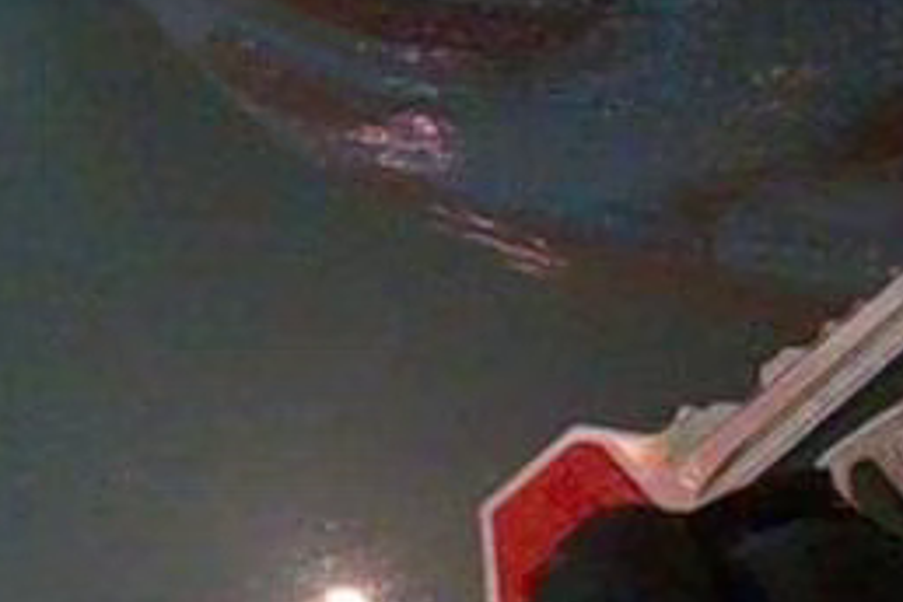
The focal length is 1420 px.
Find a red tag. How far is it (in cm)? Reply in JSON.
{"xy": [579, 477], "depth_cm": 12.3}
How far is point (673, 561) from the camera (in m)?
0.088
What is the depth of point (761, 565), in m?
0.093
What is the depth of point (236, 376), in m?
0.131
